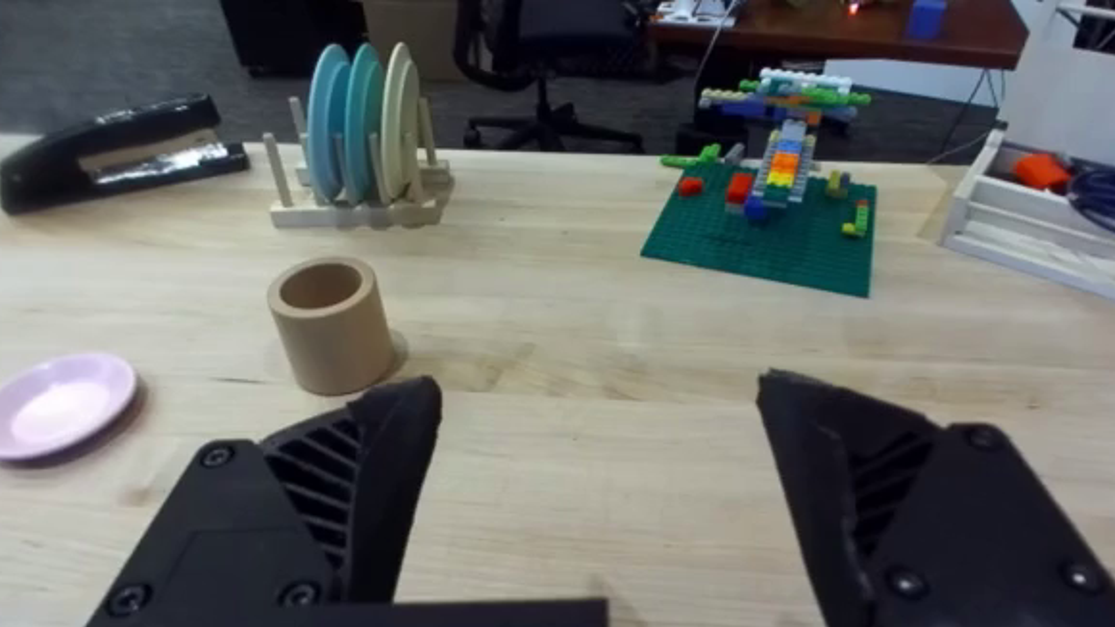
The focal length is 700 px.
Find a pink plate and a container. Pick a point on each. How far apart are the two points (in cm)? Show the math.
Pink plate: at (52, 406), depth ≈ 39.1 cm
Container: at (327, 322), depth ≈ 37.3 cm
Difference across the image ≈ 16.7 cm
Depth difference = 39.1 − 37.3 = 1.8 cm
Distance = √(difference across the image² + depth difference²) = √(16.7² + 1.8²) = 16.8 cm
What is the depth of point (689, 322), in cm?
45.6
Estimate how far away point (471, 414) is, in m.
0.393
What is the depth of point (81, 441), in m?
0.377
